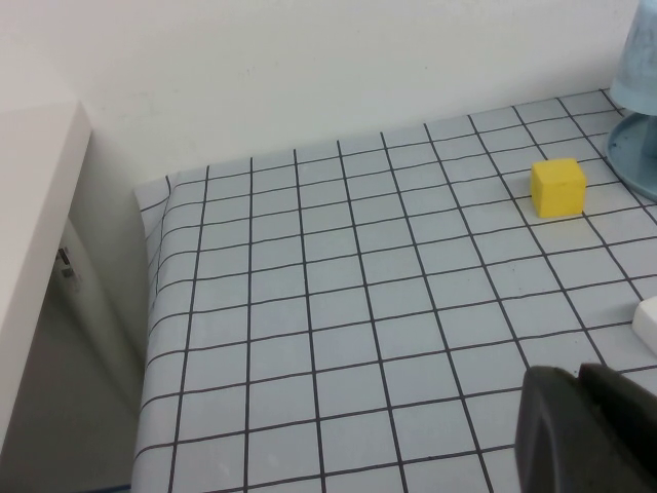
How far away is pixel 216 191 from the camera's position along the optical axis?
0.66m

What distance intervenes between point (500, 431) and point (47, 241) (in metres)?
0.36

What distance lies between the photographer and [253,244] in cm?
58.5

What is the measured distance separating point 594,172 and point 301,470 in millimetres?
396

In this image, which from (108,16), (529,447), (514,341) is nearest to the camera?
(529,447)

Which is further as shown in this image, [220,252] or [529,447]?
[220,252]

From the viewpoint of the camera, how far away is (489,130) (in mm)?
678

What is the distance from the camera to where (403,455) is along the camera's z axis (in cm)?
39.8

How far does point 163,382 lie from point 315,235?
193mm

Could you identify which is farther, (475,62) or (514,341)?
(475,62)

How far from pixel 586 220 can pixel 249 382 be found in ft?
1.04

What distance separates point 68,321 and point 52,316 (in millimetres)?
20

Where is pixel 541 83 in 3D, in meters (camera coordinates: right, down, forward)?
(0.234, -0.187, 0.699)

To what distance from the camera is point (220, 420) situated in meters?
0.44

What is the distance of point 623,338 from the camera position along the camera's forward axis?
44.2 cm

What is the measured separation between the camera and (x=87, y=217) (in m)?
0.74

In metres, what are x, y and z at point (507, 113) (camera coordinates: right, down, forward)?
(0.197, -0.155, 0.700)

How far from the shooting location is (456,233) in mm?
555

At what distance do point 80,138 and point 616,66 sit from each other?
1.894ft

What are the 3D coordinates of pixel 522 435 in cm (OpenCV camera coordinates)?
(3.5, 3.4, 11.5)

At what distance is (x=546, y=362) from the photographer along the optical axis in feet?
1.43

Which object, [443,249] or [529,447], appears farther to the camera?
[443,249]

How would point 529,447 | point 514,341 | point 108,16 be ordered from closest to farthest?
1. point 529,447
2. point 514,341
3. point 108,16
